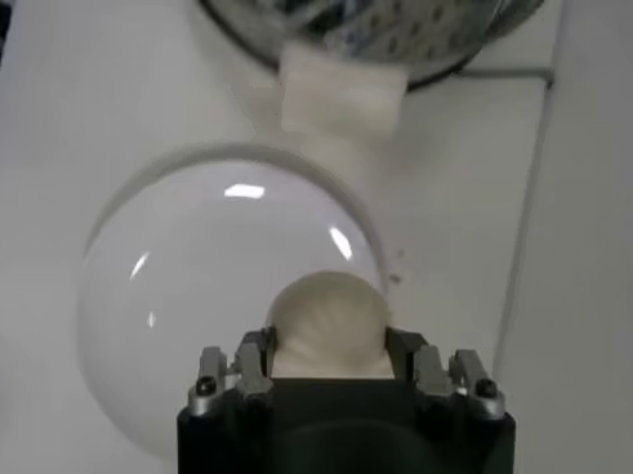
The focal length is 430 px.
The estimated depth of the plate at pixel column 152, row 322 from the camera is 42.2 cm.
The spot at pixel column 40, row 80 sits 41.0 cm from the camera.
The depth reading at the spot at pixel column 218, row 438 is 13.1 cm.
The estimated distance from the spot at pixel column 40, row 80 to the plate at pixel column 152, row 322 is 25.9 cm.
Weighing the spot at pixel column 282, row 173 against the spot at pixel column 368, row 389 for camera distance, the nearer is the spot at pixel column 368, row 389.
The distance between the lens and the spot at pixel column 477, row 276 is 50.2 cm.
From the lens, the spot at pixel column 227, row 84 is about 44.7 cm away.
